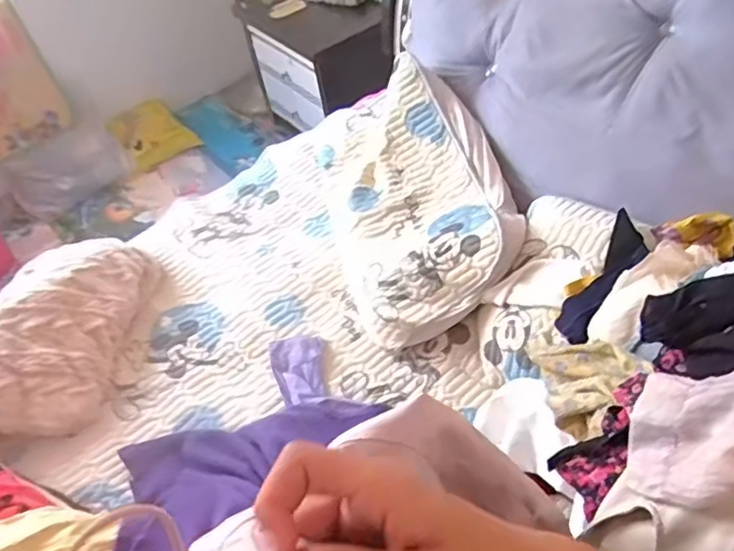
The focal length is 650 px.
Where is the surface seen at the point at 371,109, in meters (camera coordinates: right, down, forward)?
(0.011, -0.396, 1.548)

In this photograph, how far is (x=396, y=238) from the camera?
128.2cm

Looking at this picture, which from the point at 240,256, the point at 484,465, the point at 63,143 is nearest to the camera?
the point at 484,465

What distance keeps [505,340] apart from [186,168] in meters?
1.56

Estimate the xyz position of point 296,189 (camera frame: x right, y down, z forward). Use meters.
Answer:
(-0.162, -0.200, 1.520)

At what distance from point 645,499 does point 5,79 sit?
217.3 cm

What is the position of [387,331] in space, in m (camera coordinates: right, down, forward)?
(0.039, 0.105, 1.216)

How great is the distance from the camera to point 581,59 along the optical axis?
1.23 metres

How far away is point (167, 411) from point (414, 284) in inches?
19.72

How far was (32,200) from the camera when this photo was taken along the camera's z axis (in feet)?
7.35

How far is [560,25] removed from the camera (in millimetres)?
1266

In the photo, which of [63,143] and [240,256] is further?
[63,143]

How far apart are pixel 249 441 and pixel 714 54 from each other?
3.340 feet

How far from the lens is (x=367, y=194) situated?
4.581ft

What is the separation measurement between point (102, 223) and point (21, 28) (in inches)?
24.95

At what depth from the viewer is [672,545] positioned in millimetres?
630

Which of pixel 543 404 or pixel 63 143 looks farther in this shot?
pixel 63 143

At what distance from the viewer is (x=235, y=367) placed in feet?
4.05

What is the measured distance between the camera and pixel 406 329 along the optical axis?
1.18 metres

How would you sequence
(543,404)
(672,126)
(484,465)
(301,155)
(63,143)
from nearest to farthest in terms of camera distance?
(484,465) < (543,404) < (672,126) < (301,155) < (63,143)

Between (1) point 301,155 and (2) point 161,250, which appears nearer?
(2) point 161,250

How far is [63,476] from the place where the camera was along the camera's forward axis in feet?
3.67

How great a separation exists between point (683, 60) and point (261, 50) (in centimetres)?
147.2
